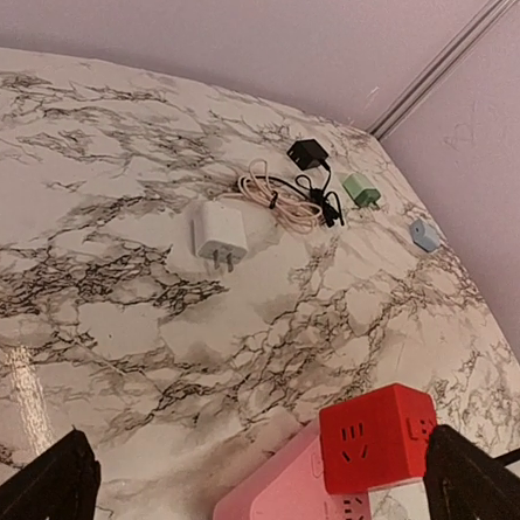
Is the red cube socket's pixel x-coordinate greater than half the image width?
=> yes
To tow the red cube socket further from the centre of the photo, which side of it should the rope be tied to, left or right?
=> right
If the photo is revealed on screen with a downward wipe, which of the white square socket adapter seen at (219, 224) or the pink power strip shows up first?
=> the white square socket adapter
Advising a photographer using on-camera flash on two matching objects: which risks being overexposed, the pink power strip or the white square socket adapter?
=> the pink power strip
